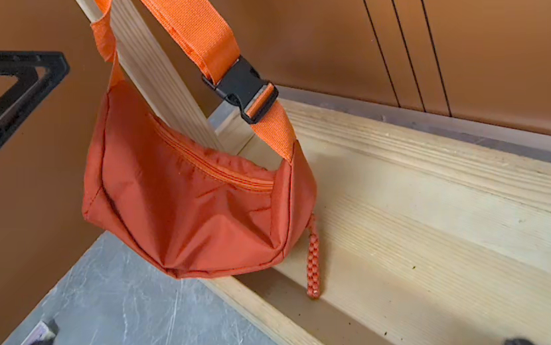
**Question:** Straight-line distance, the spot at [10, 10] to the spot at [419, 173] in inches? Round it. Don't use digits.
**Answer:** Twenty-one inches.

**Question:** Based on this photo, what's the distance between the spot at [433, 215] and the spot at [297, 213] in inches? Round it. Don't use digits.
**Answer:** Six inches.

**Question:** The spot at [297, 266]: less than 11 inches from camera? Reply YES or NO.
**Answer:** NO.

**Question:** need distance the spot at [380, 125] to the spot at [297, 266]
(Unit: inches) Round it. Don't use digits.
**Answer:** Seven inches.

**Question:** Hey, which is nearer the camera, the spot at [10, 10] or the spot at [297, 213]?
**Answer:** The spot at [297, 213].

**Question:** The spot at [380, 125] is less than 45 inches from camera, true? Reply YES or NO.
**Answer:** YES.

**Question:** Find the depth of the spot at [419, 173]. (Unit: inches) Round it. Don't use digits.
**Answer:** Nineteen inches.

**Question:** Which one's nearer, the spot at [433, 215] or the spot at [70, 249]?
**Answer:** The spot at [433, 215].

